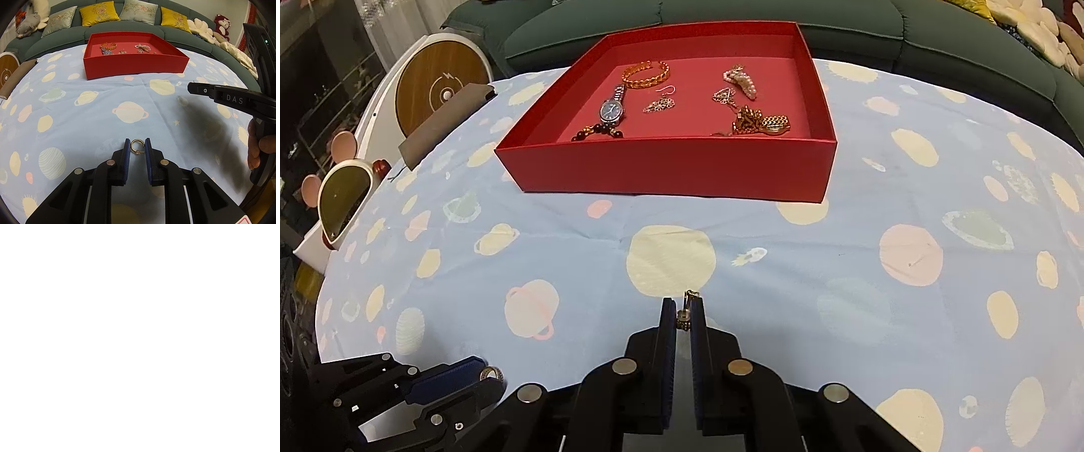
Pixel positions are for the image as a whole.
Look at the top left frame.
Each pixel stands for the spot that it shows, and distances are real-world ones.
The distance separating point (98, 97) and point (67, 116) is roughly 6.0cm.
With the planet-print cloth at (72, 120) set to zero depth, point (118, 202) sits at -4.8cm.
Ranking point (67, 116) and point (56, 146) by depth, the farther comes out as point (67, 116).
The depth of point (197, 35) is 95.0cm.
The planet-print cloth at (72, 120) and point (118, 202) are 12.6cm apart.
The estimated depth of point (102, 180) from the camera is 5.5cm.
